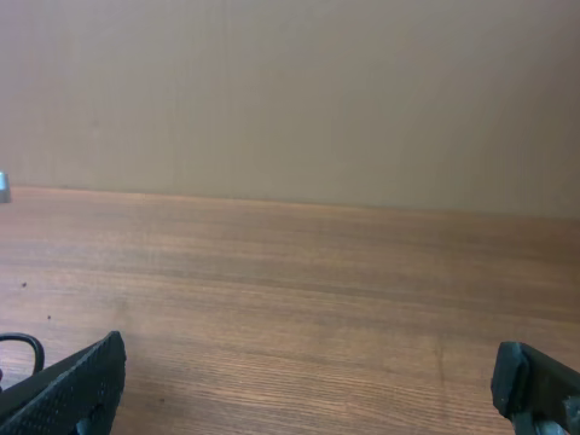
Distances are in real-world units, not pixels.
Operator: Next, the distance between the spot at pixel column 286, row 255 and the spot at pixel column 463, row 293. No need to be exact. Answer in a sentence.
Robot: That's roughly 21 cm.
Operator: Tell me if the spot at pixel column 375, row 315 is nearer to the camera than 82 cm. Yes or no?
Robot: Yes.
Operator: the depth at the spot at pixel column 228, row 41? No need to be exact. Tell me briefly.
Robot: 57 cm from the camera.
Operator: How far would I have to move to get from the spot at pixel column 467, row 410 to the spot at pixel column 558, row 247 in a straight line? No need to be exact. Tell me briefly.
Robot: Roughly 33 cm.
